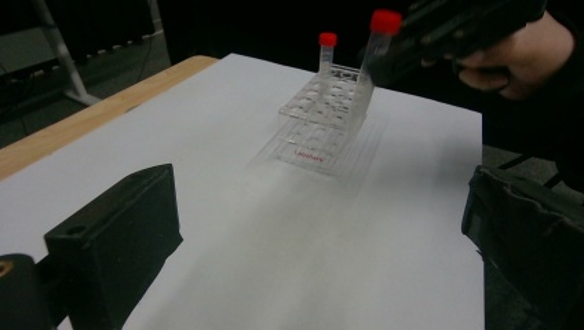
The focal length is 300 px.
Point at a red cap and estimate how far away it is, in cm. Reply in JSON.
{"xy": [386, 19], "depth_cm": 21.9}
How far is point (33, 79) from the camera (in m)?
1.799
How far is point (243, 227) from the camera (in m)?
0.303
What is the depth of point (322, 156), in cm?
39.0
